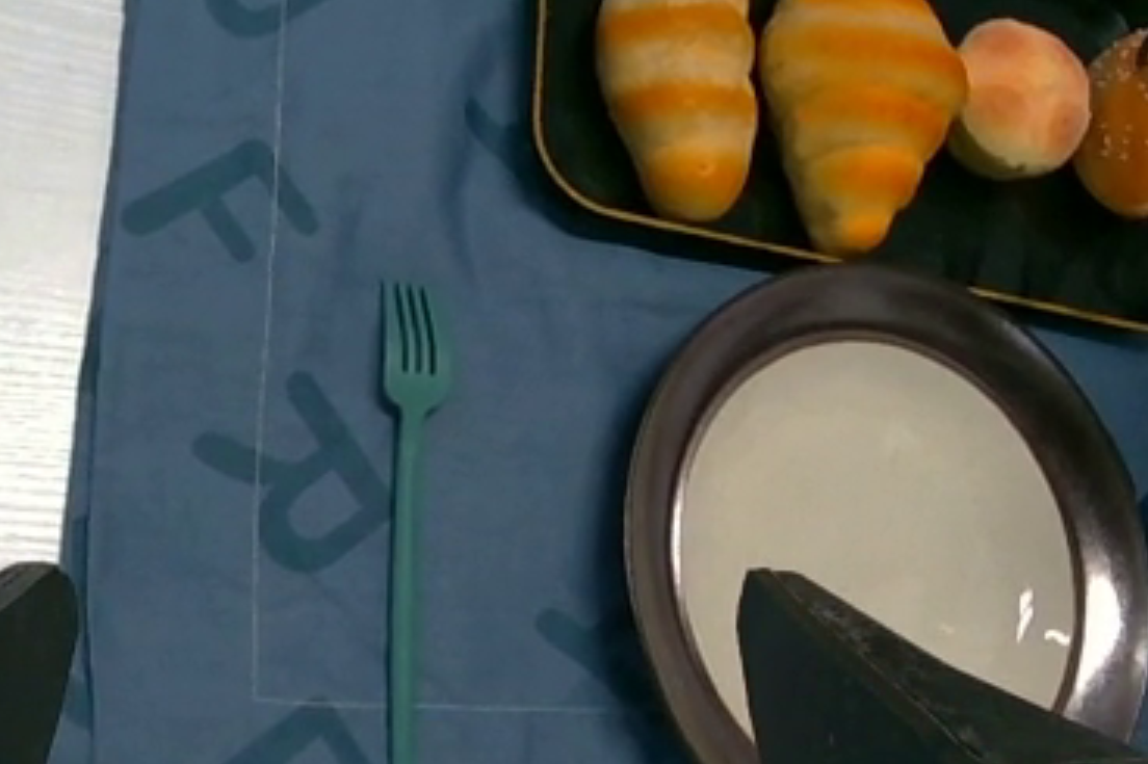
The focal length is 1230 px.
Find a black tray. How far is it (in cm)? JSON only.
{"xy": [1040, 244], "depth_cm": 51.5}
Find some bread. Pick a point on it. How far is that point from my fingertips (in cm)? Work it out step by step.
Where the fingertips would meet: at (400, 596), depth ~ 14.9 cm
Bread: at (859, 70), depth ~ 44.9 cm
Forward = object depth - fingertip depth = 44.9 - 14.9 = 30.0 cm
Right of the fingertips ~ 15.8 cm
Down from the fingertips ~ -16.0 cm
Total distance = sqrt(forward**2 + right**2 + down**2) = sqrt(30.0**2 + 15.8**2 + (-16.0)**2) = 37.5 cm
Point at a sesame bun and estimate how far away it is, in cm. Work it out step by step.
Location: (1024, 110)
Opposite edges: (1014, 174), (1030, 26)
Apparent span = sqrt((1030 - 1014)**2 + (174 - 26)**2) = 149 px
Real span ~ 6.2 cm
Depth = focal length * real span / apparent span = 1230 * 6.2 / 149 = 51.2 cm
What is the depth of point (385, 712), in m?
0.387
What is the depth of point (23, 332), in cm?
37.6
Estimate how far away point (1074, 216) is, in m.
0.525
